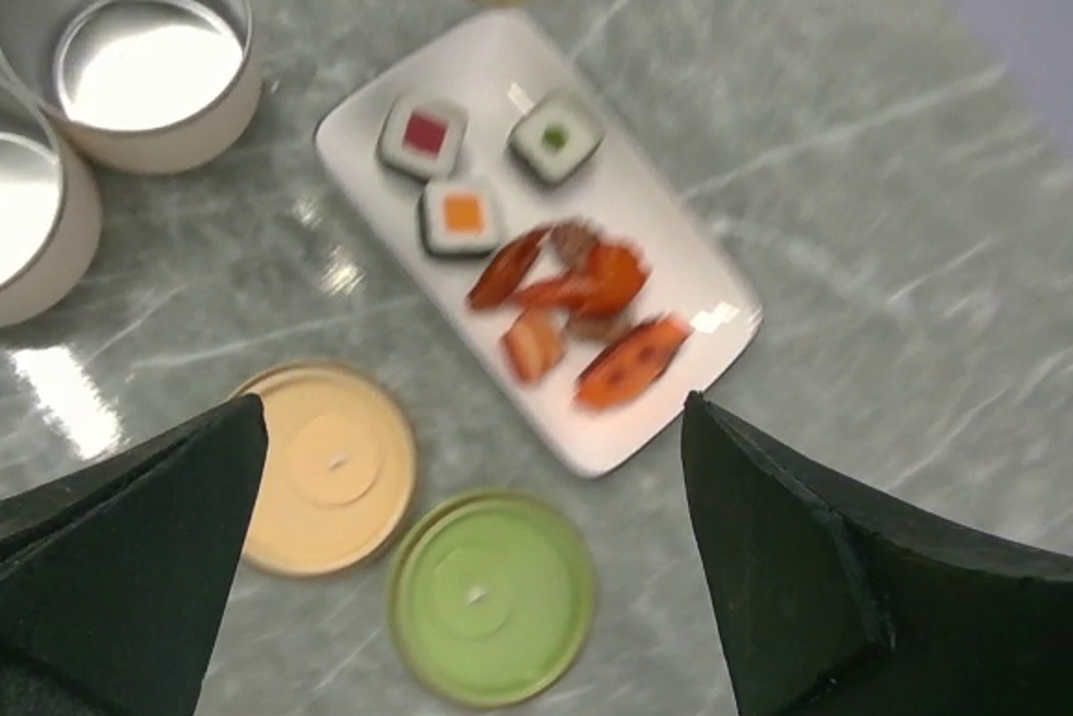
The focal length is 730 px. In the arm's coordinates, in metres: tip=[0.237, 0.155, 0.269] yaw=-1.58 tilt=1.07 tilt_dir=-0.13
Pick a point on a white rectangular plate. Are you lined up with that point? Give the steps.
White rectangular plate: at (703, 282)
Spot straight below the gripper: (389, 440)
Error right in the image ≈ 0.182 m
Error up in the image ≈ 0.095 m
Image right, in the arm's axes = (cos(yaw), sin(yaw)) = (cos(-1.58), sin(-1.58)) = (-0.009, -1.000)
Image up, in the arm's axes = (-sin(yaw), cos(yaw)) = (1.000, -0.009)
Move = error right × image right + error up × image up = 0.182 × (-0.009, -1.000) + 0.095 × (1.000, -0.009) = (0.093, -0.183) m
Goal = tip + move = (0.237, 0.155) + (0.093, -0.183) = (0.330, -0.028) m
Length of the move = √(0.093² + (-0.183)²) = 0.205 m
Lined up (within 0.02 m)? 0.205 ≥ 0.02, so no
